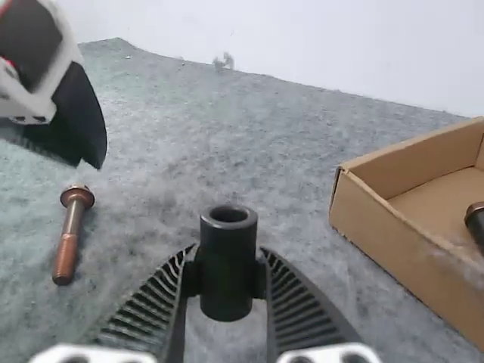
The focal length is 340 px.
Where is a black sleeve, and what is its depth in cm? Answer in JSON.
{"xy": [227, 257], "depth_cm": 11.0}
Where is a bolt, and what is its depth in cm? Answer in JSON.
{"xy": [69, 237], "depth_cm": 19.1}
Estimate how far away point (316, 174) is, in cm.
25.9
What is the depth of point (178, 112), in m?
0.36
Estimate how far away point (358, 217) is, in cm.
18.3
